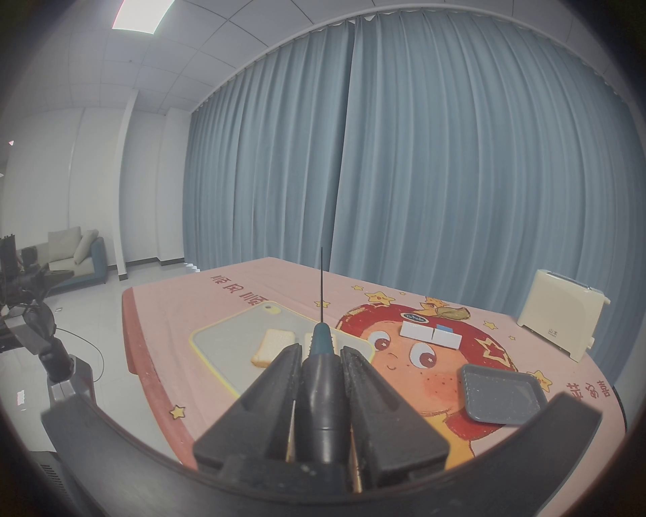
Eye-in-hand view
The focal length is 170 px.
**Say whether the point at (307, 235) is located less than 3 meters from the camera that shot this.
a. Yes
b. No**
a.

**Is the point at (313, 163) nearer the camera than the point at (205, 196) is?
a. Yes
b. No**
a.

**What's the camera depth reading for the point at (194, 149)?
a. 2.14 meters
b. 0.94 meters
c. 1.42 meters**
a.

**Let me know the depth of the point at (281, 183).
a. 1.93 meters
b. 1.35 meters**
b.

